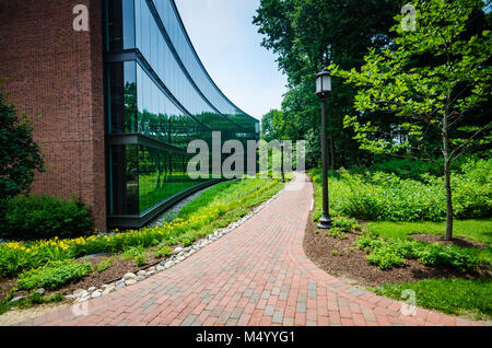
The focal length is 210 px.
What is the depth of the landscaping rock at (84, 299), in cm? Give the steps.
Edge pixels: (76, 301), (90, 297)
Actual size ≈ 23.3 cm
Apparent size = √((90 - 76)² + (301 - 297)²) = 15 px
Depth = focal length × actual size / apparent size = 210 × 23.3 / 15 = 326.2 cm
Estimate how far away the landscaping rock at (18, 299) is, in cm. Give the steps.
Edge pixels: (9, 301), (25, 297)
Actual size ≈ 25.2 cm
Apparent size = √((25 - 9)² + (301 - 297)²) = 16 px
Depth = focal length × actual size / apparent size = 210 × 25.2 / 16 = 330.8 cm
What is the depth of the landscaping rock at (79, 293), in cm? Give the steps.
Edge pixels: (73, 294), (86, 291)
Actual size ≈ 23.1 cm
Apparent size = √((86 - 73)² + (294 - 291)²) = 13 px
Depth = focal length × actual size / apparent size = 210 × 23.1 / 13 = 373.2 cm
